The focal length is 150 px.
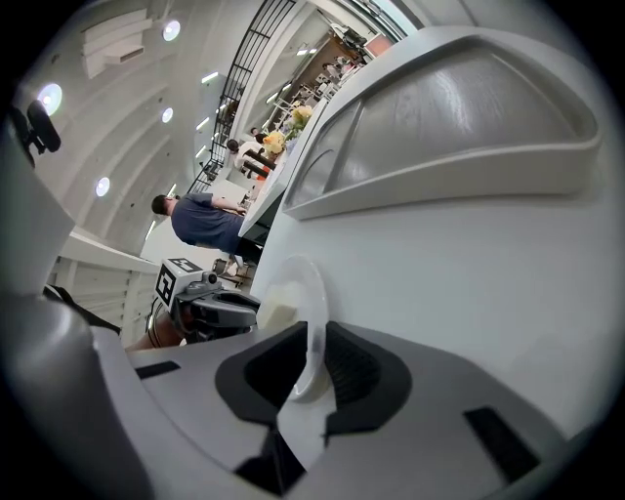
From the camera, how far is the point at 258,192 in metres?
1.005

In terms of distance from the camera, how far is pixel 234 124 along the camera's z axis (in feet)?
12.254

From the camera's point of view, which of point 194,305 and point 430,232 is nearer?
point 430,232

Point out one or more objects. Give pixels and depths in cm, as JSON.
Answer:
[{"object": "blue shirt", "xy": [205, 220], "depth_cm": 118.1}]

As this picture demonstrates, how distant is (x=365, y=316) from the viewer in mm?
93

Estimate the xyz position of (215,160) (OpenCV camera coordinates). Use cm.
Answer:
(-395.0, -355.3, 466.0)

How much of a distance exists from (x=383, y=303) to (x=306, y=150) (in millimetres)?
530

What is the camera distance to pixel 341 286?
0.121 metres

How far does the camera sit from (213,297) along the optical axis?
8.10 inches

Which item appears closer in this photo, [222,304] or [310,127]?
[222,304]

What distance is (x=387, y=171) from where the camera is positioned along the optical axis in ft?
0.331

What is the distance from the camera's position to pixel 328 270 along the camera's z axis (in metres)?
0.141

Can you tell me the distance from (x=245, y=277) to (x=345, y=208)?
360.4 centimetres

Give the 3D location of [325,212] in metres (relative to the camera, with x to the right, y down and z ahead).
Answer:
(0.012, -0.042, 0.162)

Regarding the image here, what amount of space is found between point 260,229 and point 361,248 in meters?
0.785

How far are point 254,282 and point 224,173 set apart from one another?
6553mm

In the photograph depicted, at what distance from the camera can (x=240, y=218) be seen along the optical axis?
1.363 metres

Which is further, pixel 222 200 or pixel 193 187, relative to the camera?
pixel 193 187
